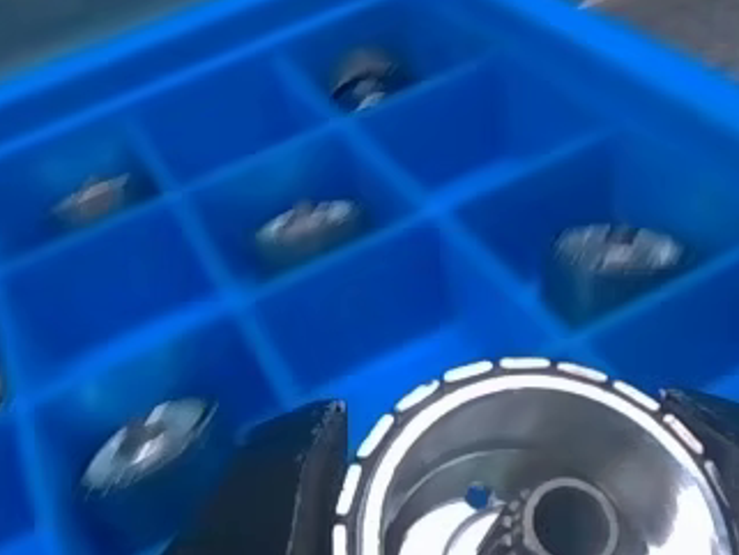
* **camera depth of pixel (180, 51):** 288 mm.
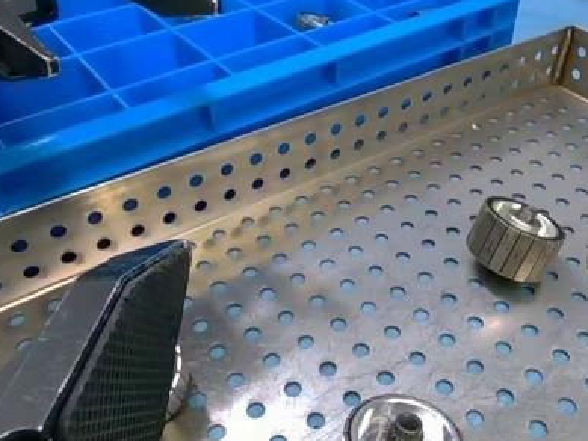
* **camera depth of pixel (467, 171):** 315 mm.
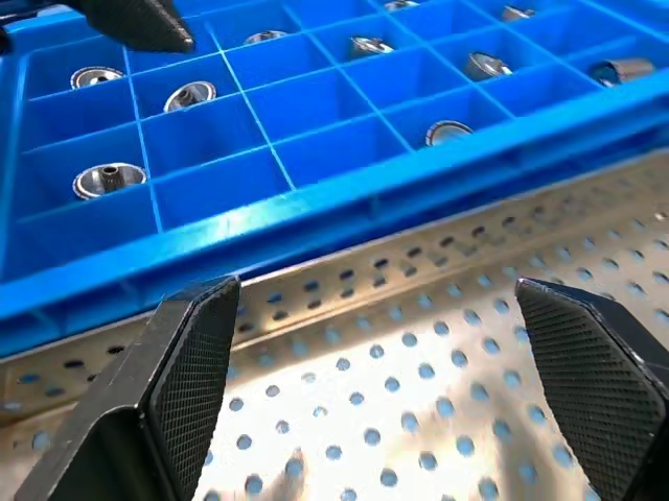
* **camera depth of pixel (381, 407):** 160 mm.
